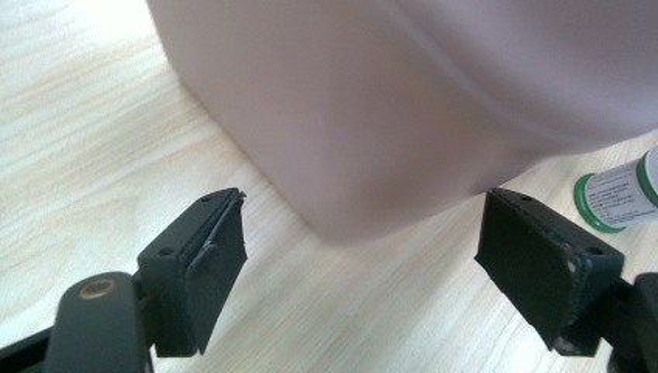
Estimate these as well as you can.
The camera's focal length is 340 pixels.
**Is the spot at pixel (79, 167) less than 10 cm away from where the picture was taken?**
No.

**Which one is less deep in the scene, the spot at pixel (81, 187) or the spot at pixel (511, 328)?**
Going with the spot at pixel (81, 187).

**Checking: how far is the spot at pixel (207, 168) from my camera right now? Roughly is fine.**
Estimated at 17 cm.

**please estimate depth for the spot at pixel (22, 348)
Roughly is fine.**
Maybe 6 cm.

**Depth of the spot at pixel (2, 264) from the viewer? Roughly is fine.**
The camera is 13 cm from the spot at pixel (2, 264).

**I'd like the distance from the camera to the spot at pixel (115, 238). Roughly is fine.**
The depth is 15 cm.

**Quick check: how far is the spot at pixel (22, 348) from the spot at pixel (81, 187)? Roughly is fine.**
Approximately 11 cm.

